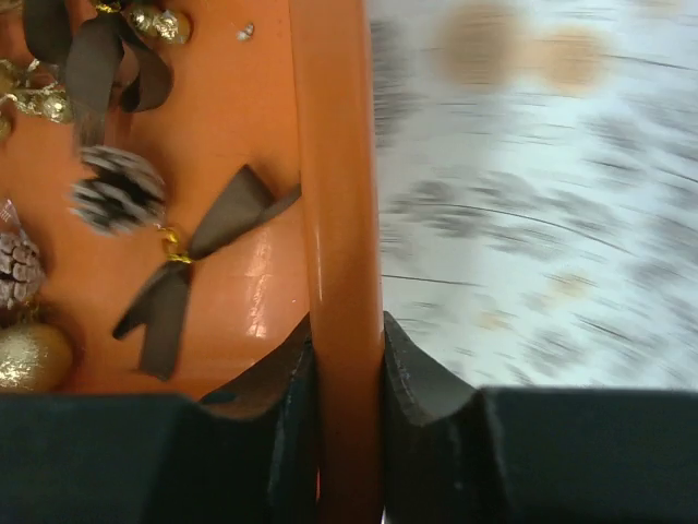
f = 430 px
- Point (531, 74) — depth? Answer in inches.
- 7.5 in
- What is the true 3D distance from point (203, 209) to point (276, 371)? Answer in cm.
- 13.1 cm
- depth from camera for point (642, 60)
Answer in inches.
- 7.2 in
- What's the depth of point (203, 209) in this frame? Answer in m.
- 0.199 m
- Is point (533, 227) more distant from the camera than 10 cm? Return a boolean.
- true
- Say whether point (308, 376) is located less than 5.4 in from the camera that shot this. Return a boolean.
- true
